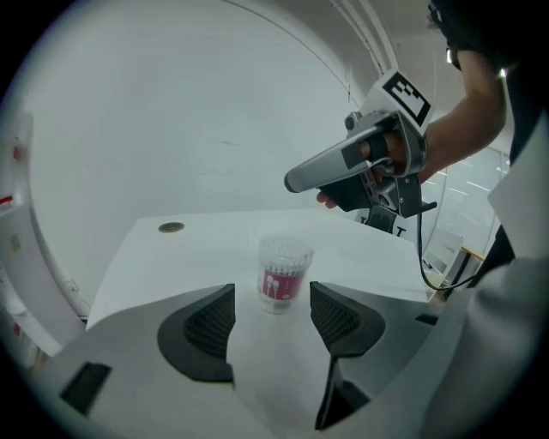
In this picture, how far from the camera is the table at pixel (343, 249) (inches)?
About 12.8in.
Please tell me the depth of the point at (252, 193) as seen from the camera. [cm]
About 74.6cm.
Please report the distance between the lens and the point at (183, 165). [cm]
About 48.8cm.
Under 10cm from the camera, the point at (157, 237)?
No.
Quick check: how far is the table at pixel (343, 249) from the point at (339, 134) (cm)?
About 131.0cm.
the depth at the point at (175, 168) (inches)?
About 18.6in.
